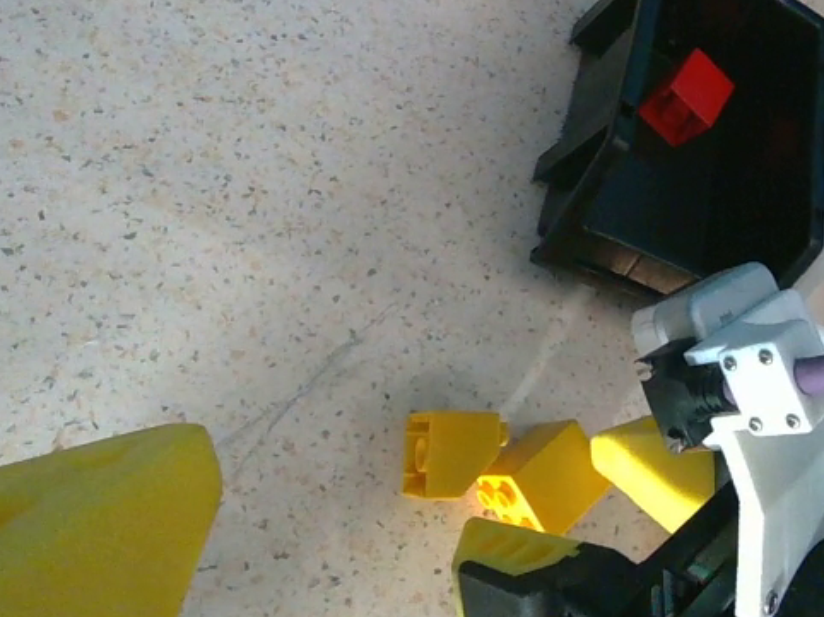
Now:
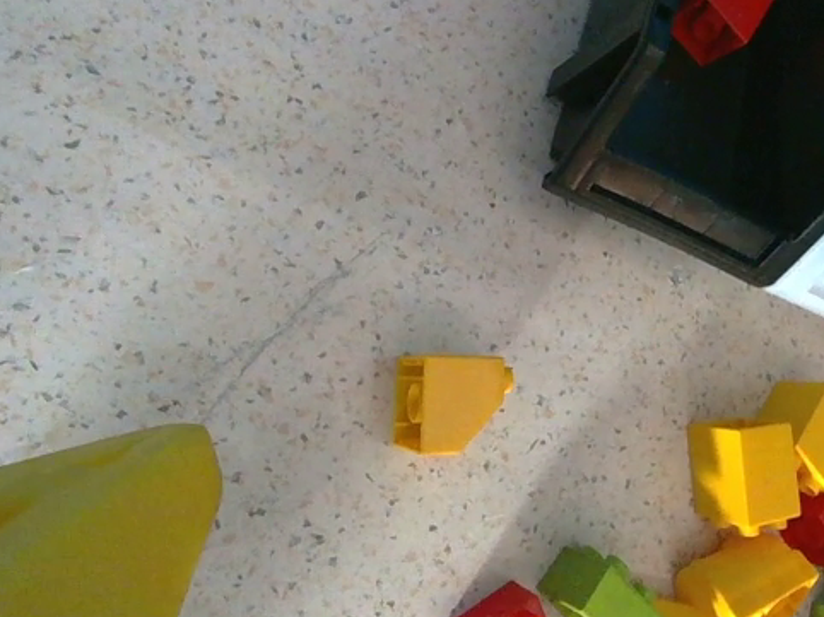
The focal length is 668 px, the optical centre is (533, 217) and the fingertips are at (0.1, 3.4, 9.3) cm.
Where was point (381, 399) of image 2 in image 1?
[390, 452]
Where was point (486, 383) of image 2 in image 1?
[484, 436]
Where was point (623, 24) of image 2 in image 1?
[598, 116]
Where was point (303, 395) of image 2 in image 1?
[322, 449]
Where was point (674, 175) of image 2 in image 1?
[647, 246]
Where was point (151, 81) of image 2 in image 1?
[195, 180]
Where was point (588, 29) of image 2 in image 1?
[570, 119]
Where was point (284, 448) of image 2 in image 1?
[305, 497]
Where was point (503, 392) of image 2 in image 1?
[499, 444]
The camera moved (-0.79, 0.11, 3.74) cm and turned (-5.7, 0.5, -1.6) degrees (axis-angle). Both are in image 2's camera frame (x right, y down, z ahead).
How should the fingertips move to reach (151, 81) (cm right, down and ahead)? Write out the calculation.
Same point in image 1: (195, 180)
Lens distortion: small
Corrected for the turn = (195, 180) rotated by (5.7, -0.5, 1.6) degrees = (186, 103)
Shift in x = 186 - 151 = 35 px
Pixels from centre = 186 - 533 = -347 px
Depth = (focal length * move right - pixels from centre * move ahead) / shift = (668 * (-0.79) - (-347) * 3.74) / 35 = (-527.72 - (-1297.78)) / 35 = 770.06 / 35 = 22.0 cm
Right of the camera ≈ -12.7 cm
Down from the camera ≈ -4.6 cm
Offset = (right, down, depth) - fingertips = (-12.7, -4.6, 22.0) - (0.1, 3.4, 9.3) = (-12.8, -8.0, 12.7) cm
Between the fingers? no
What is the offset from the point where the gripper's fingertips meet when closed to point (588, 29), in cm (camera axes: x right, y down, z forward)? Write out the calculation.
Same point in image 1: (570, 119)
Lens distortion: small
Corrected for the turn = (570, 119) rotated by (5.7, -0.5, 1.6) degrees = (569, 51)
Shift in y = 51 - 29 = 22 px
Pixels from centre = 51 - 217 = -166 px
Depth = (focal length * move down - pixels from centre * move ahead) / shift = (668 * 0.11 - (-166) * 3.74) / 22 = (73.48 - (-620.84)) / 22 = 694.32 / 22 = 31.6 cm
Right of the camera = (x - centre x) * depth / focal length = (588 - 533) * 31.6 / 668 = 2.6 cm
Down from the camera = (y - centre y) * depth / focal length = (29 - 217) * 31.6 / 668 = -8.9 cm
Offset = (right, down, depth) - fingertips = (2.6, -8.9, 31.6) - (0.1, 3.4, 9.3) = (2.5, -12.3, 22.3) cm
Between the fingers? no
